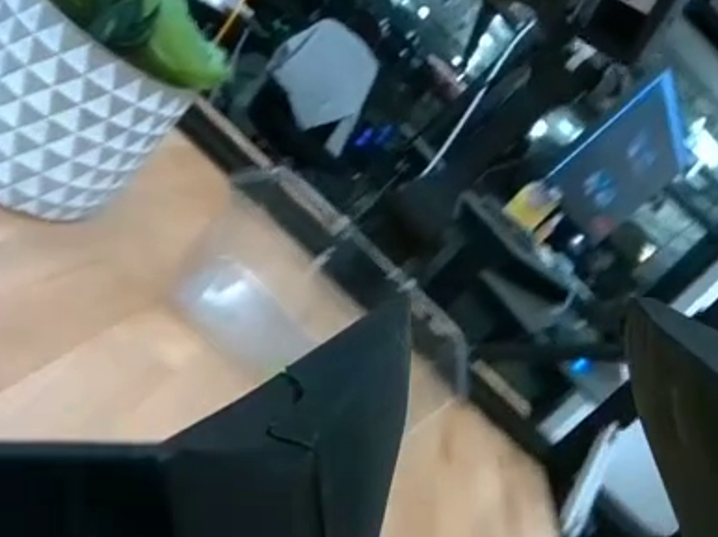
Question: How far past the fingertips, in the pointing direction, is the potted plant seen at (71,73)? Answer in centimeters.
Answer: 27.1 centimeters.

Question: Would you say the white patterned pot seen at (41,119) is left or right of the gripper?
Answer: Left.

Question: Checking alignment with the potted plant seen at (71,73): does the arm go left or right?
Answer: Left.

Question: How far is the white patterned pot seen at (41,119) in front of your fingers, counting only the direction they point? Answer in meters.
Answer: 0.267 meters.

